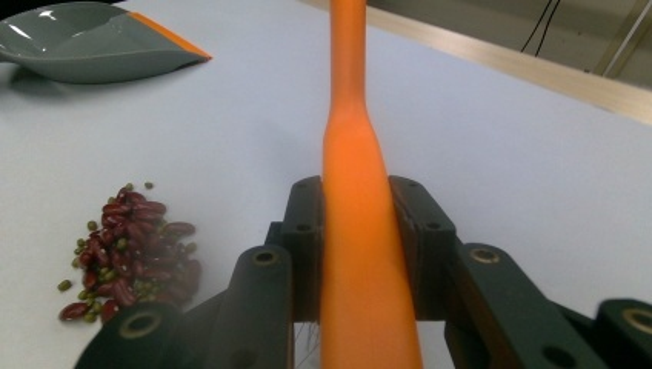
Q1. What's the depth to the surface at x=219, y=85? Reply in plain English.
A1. The surface at x=219, y=85 is at a depth of 29.2 cm.

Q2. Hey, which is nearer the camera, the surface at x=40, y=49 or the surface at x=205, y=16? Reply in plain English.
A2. In this photo, of the surface at x=40, y=49 and the surface at x=205, y=16, the one closer to the camera is the surface at x=40, y=49.

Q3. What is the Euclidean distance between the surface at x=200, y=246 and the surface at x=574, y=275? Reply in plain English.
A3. Measured in 3D, the distance from the surface at x=200, y=246 to the surface at x=574, y=275 is 18.5 cm.

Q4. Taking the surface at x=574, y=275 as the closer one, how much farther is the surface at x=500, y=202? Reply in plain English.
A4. The surface at x=500, y=202 sits deeper in the scene than the surface at x=574, y=275, by 3.3 cm.

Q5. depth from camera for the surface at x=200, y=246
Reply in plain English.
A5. The surface at x=200, y=246 is at a depth of 17.3 cm.

